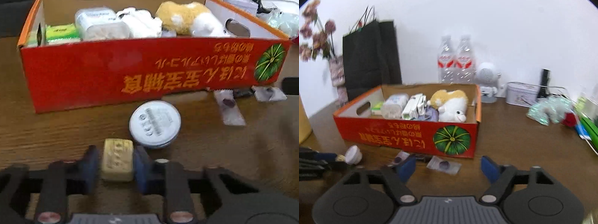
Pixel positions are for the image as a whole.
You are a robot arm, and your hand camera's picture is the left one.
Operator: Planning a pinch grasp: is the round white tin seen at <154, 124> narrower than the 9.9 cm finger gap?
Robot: yes
